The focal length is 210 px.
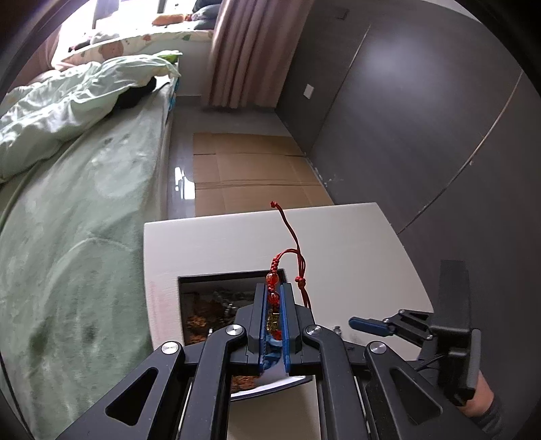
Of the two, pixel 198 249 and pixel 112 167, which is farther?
pixel 112 167

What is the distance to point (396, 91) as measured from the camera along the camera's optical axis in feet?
1.841

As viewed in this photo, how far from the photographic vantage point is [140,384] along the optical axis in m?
0.046

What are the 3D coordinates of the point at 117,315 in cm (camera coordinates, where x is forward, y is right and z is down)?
(17.3, -17.3, 9.1)

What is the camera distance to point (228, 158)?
1046mm

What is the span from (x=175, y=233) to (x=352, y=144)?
0.902m

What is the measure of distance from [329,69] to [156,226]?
1.198 metres

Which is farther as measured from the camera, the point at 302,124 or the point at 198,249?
the point at 302,124

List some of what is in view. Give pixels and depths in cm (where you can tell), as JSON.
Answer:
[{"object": "red beaded cord bracelet", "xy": [273, 279]}, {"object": "dark wall", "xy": [422, 118], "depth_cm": 50.4}, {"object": "open black jewelry box", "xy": [216, 305], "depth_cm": 18.2}, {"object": "ring", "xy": [336, 328]}]

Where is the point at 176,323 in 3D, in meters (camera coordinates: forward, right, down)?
(0.192, -0.102, 0.094)

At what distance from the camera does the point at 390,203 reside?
2.374ft

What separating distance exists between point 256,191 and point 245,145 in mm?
393

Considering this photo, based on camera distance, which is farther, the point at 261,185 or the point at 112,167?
the point at 261,185

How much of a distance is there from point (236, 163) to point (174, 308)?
3.142 feet

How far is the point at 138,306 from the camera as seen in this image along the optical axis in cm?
19.4

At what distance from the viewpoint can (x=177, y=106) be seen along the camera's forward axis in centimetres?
123.8

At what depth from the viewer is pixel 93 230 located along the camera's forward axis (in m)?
0.210

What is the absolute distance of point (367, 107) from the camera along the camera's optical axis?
28.38 inches
